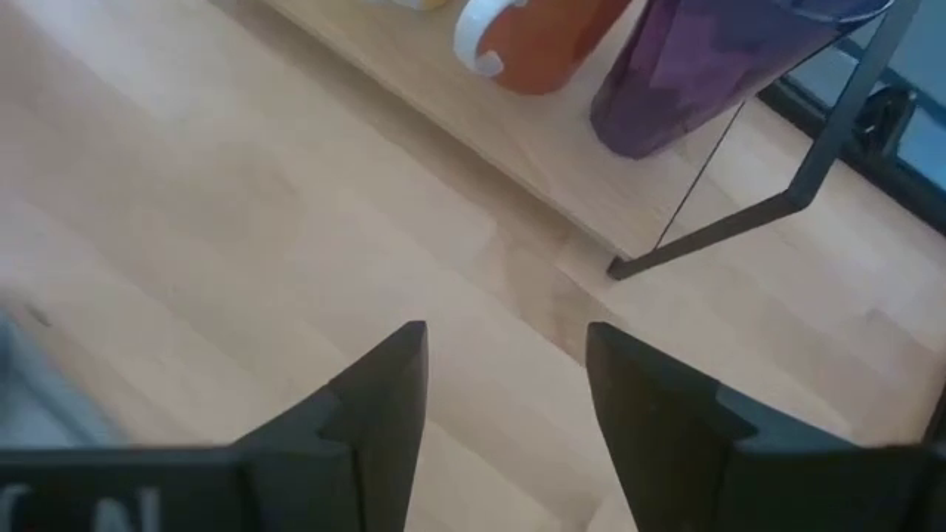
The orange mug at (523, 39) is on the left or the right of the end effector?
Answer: Right.
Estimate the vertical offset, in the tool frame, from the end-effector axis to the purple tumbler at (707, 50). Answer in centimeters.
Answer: Up: 7.3 cm.
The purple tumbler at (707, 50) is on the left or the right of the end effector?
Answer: Right.
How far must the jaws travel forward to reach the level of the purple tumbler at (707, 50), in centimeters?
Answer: About 16.0 cm.
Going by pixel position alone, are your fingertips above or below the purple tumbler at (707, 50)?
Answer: Below.
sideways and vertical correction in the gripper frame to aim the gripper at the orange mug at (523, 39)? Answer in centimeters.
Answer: Right: 2.0 cm / up: 8.2 cm.
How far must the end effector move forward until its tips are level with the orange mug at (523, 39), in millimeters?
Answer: About 206 mm.
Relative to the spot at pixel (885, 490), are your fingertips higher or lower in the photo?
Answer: Higher.
